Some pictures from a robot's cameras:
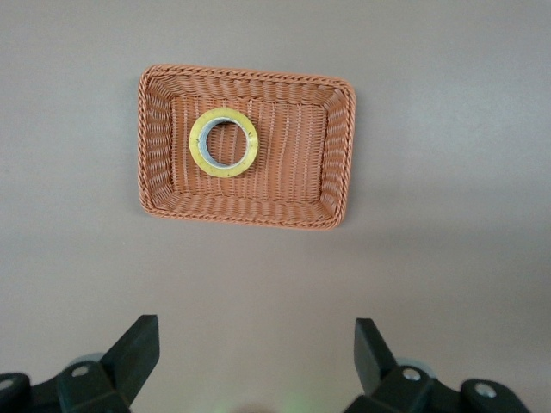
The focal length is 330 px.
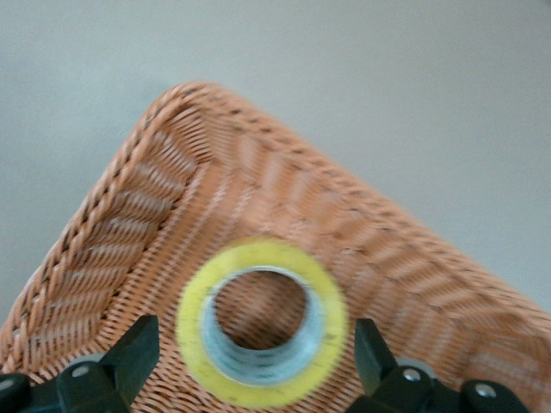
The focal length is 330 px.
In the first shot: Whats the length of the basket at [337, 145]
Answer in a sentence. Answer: I'd guess 34.5 centimeters.
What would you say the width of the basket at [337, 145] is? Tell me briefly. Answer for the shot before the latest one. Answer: roughly 24.2 centimeters
